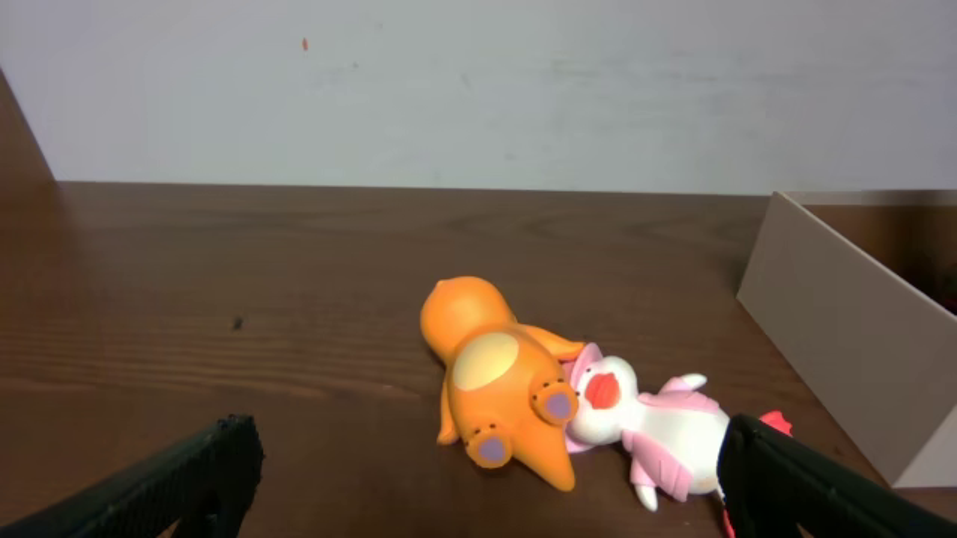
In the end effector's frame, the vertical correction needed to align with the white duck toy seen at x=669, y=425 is 115 mm down.
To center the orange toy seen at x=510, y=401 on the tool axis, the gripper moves 14 mm right and 95 mm down.
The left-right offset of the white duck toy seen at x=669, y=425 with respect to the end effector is 99 mm right.
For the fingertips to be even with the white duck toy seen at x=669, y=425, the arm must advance 124 mm.
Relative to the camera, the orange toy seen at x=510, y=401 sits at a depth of 245 mm.
